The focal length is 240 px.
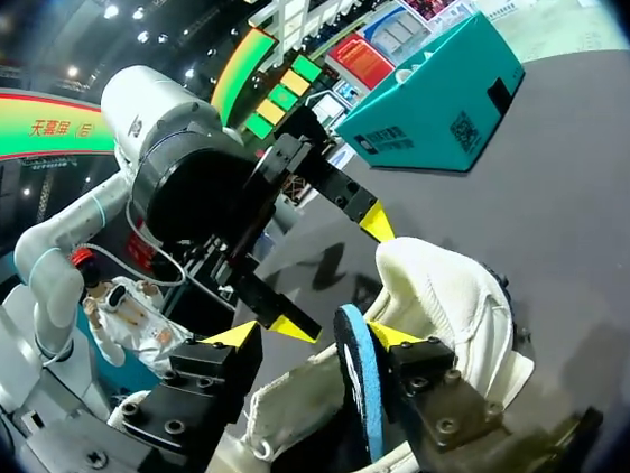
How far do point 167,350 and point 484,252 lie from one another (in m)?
1.399

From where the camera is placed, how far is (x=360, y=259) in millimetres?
353

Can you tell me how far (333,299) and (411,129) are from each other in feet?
0.878

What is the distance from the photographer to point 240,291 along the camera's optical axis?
0.184 metres

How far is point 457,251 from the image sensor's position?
0.204 metres

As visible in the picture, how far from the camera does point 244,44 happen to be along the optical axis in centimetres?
467.3

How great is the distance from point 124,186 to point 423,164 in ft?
2.156

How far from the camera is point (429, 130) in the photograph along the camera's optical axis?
254 millimetres

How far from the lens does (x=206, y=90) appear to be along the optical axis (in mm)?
5164

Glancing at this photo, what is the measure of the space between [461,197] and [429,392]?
10.03 inches

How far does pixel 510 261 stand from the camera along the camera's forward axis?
5.67 inches

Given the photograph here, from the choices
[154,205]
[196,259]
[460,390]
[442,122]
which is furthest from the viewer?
[196,259]

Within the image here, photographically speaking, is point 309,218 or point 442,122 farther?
point 309,218

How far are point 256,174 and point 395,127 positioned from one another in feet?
0.840

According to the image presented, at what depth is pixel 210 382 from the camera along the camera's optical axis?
61 mm

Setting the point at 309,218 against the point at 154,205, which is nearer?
the point at 154,205

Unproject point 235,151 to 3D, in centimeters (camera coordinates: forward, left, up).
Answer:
(14.5, 5.2, 5.6)

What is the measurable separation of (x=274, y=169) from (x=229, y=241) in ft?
0.230

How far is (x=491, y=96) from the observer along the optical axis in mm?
228

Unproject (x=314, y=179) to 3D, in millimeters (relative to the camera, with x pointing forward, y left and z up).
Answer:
(157, 0, 38)

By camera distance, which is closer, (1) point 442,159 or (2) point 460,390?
(2) point 460,390

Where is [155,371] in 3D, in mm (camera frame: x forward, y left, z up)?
(912, 860, -730)

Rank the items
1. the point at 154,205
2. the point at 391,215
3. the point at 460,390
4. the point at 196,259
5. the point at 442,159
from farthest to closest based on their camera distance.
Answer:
the point at 196,259, the point at 391,215, the point at 442,159, the point at 154,205, the point at 460,390
